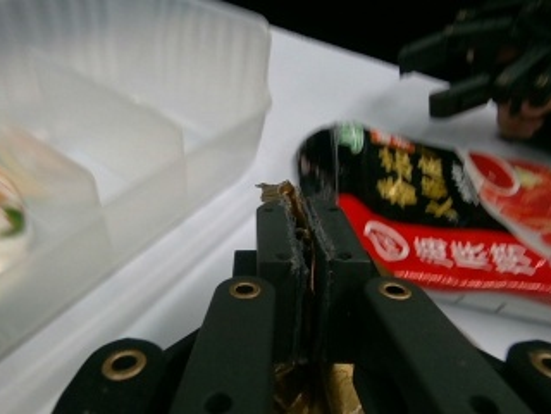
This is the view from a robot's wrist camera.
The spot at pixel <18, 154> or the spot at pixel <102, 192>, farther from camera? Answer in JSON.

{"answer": "spot at pixel <102, 192>"}

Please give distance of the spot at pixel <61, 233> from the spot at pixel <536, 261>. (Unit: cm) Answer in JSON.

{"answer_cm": 22.9}

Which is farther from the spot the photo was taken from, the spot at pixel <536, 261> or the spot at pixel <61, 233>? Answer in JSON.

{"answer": "spot at pixel <536, 261>"}

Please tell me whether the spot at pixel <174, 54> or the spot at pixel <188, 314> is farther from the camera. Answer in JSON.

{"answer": "spot at pixel <174, 54>"}

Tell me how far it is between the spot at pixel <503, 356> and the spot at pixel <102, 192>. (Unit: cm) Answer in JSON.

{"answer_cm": 24.2}

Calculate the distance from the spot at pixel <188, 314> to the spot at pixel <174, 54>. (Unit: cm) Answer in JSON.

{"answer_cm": 19.1}

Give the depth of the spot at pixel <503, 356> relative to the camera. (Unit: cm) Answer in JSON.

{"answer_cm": 19.3}

